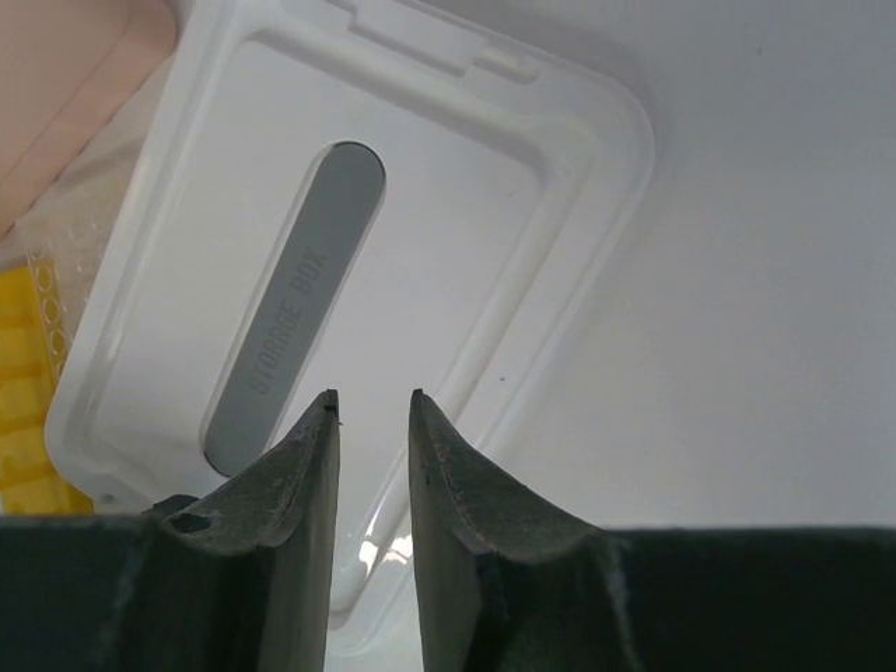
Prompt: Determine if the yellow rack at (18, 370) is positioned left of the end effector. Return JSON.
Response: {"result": true}

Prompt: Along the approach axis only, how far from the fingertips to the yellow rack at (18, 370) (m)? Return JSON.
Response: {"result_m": 0.142}

